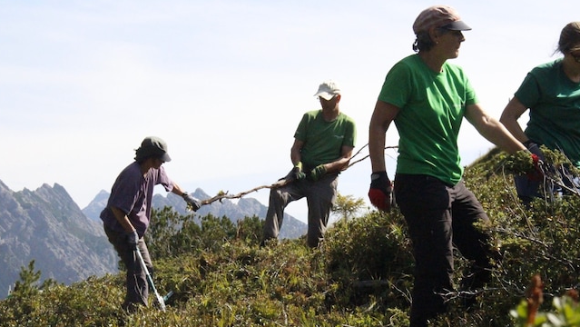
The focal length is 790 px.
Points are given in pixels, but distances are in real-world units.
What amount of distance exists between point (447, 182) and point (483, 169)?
352 inches

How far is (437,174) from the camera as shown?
458cm

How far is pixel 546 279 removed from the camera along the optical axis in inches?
166

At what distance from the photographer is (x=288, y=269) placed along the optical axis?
7.67 m

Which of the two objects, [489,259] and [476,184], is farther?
[476,184]

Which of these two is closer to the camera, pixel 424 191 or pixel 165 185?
pixel 424 191

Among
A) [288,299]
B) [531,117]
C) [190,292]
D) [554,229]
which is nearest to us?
[554,229]

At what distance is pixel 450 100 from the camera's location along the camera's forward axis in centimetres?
475

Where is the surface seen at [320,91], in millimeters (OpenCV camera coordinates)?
(341, -799, 8823)

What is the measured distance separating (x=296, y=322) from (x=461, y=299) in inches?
65.3

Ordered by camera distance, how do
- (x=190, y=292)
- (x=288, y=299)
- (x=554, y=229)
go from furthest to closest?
(x=190, y=292) → (x=288, y=299) → (x=554, y=229)

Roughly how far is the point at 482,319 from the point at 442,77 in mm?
1418

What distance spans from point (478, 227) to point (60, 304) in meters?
5.50

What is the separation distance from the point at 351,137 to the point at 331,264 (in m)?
1.81

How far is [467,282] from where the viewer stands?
5.05m

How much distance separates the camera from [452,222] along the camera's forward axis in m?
4.89

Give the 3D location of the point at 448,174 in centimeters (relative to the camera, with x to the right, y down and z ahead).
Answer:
(92, 7, 464)

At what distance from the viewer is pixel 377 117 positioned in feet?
15.0

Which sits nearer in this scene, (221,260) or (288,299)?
(288,299)

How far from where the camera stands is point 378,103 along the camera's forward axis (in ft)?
15.0

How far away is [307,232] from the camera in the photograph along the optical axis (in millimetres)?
8924

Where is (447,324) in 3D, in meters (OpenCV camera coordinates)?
(0.88, 0.91, 4.48)

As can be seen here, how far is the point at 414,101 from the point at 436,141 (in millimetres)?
276
